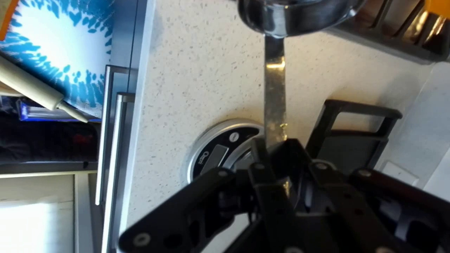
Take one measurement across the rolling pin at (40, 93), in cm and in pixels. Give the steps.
Physical span ≈ 6.2 cm
Edges: (35, 101), (46, 84)
Span in pixels = √((46 − 35)² + (101 − 84)²) = 20 px
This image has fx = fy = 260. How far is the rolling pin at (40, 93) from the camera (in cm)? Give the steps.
Distance from the camera = focal length × physical span ÷ span in pixels = 260 × 6.2 ÷ 20 = 80.6 cm
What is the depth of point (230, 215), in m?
0.12
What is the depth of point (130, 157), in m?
0.34
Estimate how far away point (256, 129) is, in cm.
38.1
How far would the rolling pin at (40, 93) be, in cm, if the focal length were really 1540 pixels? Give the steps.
Distance from the camera = focal length × physical span ÷ span in pixels = 1540 × 6.2 ÷ 20 = 477.4 cm
